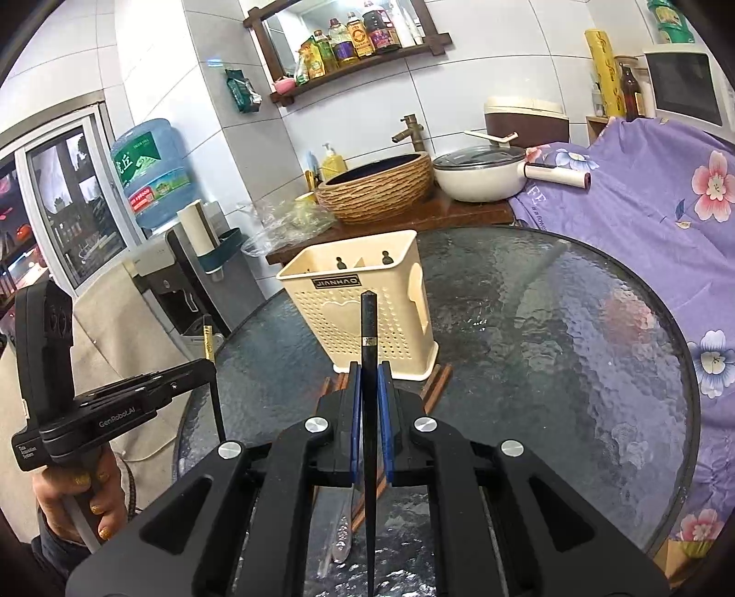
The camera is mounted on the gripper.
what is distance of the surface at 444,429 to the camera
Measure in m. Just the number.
0.078

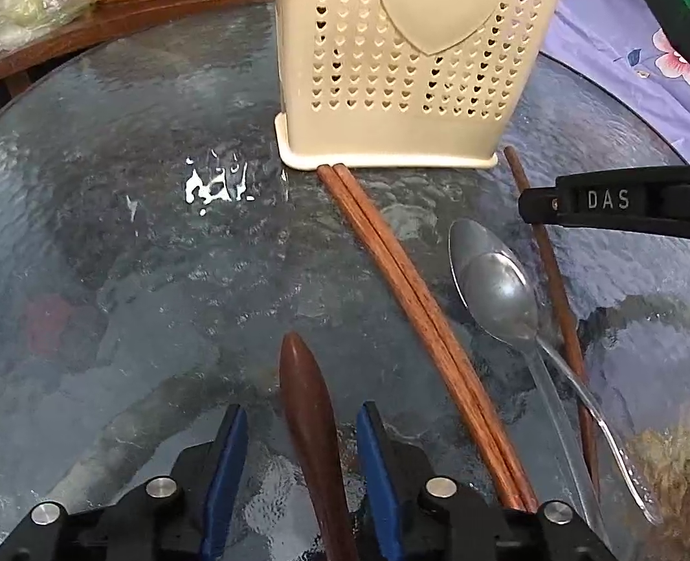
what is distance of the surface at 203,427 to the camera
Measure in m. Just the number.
0.124

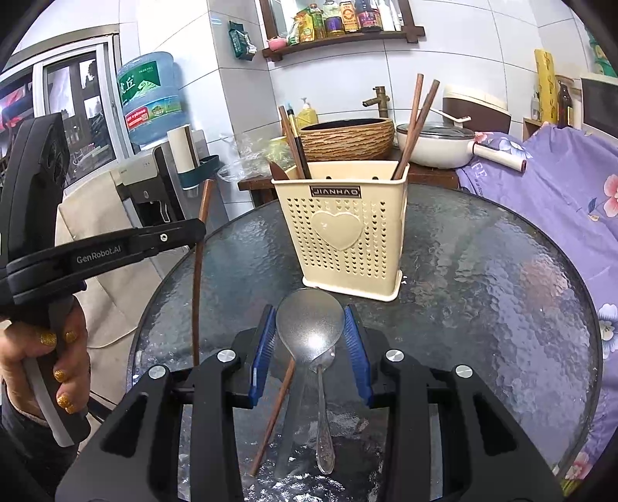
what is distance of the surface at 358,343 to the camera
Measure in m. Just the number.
0.094

